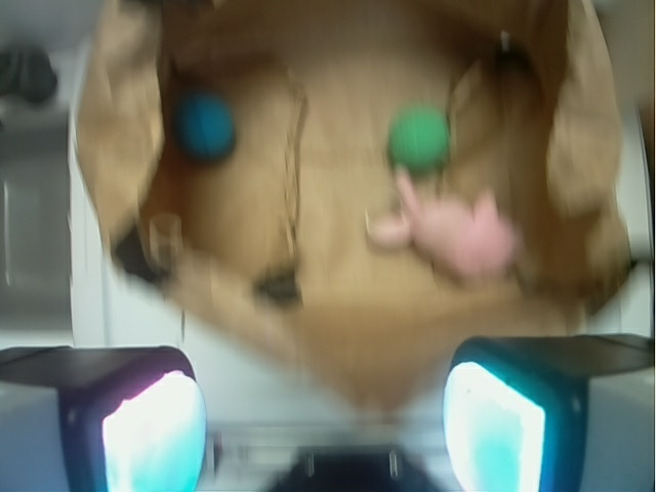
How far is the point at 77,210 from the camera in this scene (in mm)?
254

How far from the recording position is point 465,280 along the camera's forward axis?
8.86 inches

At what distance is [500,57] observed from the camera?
223 millimetres

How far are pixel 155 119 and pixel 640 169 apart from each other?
34.0 centimetres

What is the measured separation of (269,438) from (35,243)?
0.26m

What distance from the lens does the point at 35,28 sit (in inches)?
9.52

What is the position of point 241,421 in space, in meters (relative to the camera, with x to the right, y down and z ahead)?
(-0.052, 0.126, 0.245)

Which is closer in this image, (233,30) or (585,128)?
(585,128)

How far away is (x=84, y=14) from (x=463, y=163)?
31.0 cm

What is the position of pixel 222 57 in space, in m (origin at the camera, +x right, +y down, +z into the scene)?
(-0.063, -0.136, 0.233)

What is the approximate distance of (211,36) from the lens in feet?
0.71

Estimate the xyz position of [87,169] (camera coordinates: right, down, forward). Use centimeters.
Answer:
(-10.1, -3.7, 14.6)

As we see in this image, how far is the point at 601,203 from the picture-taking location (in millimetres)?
149

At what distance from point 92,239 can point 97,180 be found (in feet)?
0.45

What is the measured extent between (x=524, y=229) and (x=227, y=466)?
0.894ft

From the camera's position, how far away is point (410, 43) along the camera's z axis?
23.1cm

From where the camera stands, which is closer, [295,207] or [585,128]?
[585,128]

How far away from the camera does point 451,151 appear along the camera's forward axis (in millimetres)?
232

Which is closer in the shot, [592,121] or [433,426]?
[592,121]

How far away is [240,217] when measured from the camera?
0.793ft

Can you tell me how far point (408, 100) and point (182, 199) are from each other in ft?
0.58
